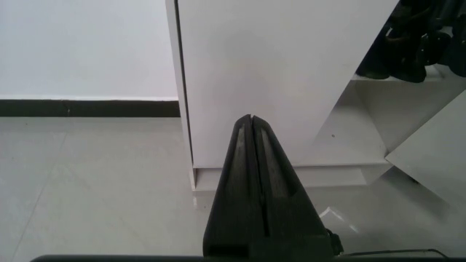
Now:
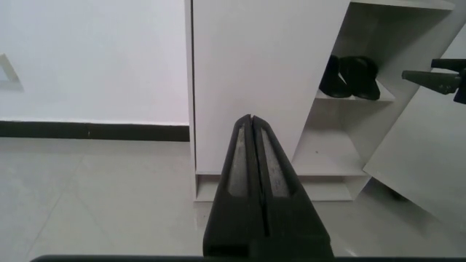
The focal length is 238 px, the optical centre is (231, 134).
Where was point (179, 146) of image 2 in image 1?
[173, 123]
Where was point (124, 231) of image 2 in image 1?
[116, 226]
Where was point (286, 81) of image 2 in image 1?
[311, 65]
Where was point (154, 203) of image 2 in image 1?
[148, 193]
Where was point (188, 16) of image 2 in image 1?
out of view
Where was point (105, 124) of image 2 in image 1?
[86, 101]
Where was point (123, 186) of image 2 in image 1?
[112, 174]
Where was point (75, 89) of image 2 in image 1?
[41, 60]
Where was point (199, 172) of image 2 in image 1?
[197, 166]
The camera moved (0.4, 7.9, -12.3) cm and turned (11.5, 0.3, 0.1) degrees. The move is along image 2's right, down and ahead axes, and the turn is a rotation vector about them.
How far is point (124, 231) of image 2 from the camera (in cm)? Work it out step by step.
In image 1: (116, 226)
Lens distortion: small
With the camera's turn undone = (116, 226) rotated by (-11.5, -0.3, -0.1) degrees = (102, 287)
Parallax in y = 287 - 231 = 56 px
Pixels from centre = 287 - 134 = 153 px
Depth = (focal length * move down - pixels from centre * move ahead) / parallax = (238 * 7.9 - 153 * (-12.3)) / 56 = (1880.2 - (-1881.9)) / 56 = 3762.1 / 56 = 67.2 cm
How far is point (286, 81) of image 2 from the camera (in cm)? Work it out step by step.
In image 1: (311, 65)
Lens distortion: small
With the camera's turn undone = (311, 65) rotated by (-11.5, -0.3, -0.1) degrees = (307, 115)
Parallax in y = 115 - 81 = 34 px
Pixels from centre = 115 - 134 = -19 px
Depth = (focal length * move down - pixels from centre * move ahead) / parallax = (238 * 7.9 - (-19) * (-12.3)) / 34 = (1880.2 - 233.7) / 34 = 1646.5 / 34 = 48.4 cm
